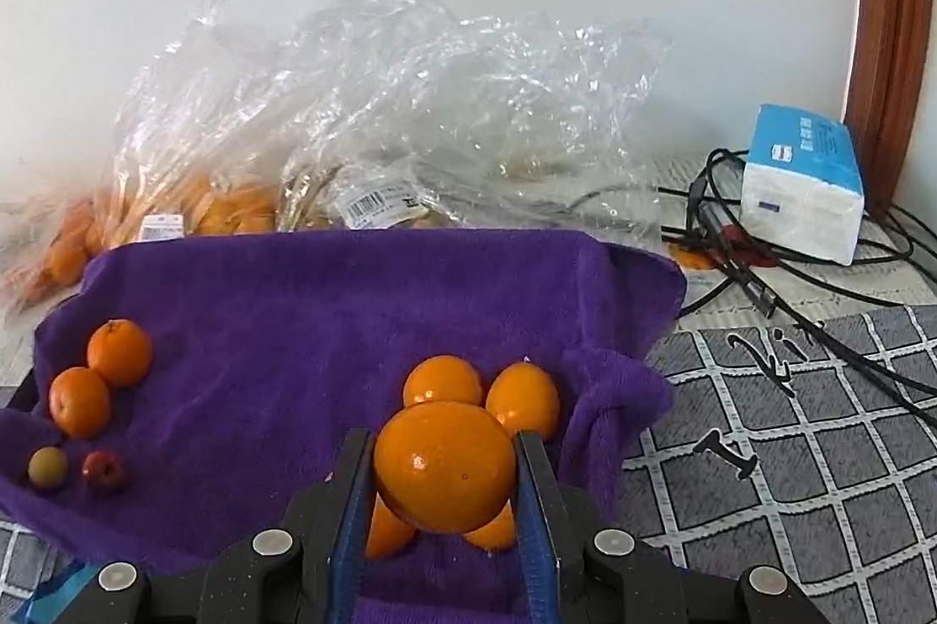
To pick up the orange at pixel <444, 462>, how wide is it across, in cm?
2.9cm

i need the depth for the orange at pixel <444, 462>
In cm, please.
10.0cm

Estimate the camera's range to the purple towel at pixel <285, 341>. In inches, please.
11.0in

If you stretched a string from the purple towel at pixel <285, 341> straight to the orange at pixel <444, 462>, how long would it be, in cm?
20.1cm

